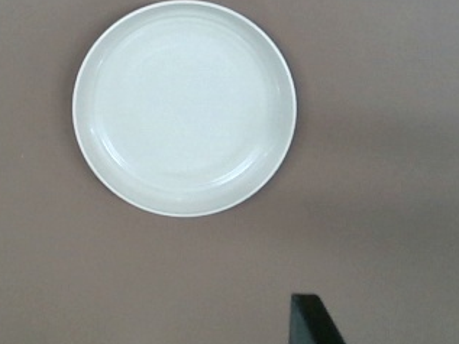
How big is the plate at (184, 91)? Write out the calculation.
Actual size ≈ 19.8 cm
Edges: (73, 108), (296, 108)
Size in pixels = 296 − 73 = 223 px
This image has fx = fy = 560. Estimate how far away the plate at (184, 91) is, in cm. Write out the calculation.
Distance from the camera = focal length × actual size / size in pixels = 560 × 19.8 / 223 = 49.7 cm
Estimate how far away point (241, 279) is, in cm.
55.8
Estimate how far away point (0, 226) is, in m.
0.559
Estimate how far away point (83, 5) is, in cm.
50.7
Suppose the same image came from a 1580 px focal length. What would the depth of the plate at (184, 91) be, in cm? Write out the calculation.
Distance from the camera = focal length × actual size / size in pixels = 1580 × 19.8 / 223 = 140.3 cm
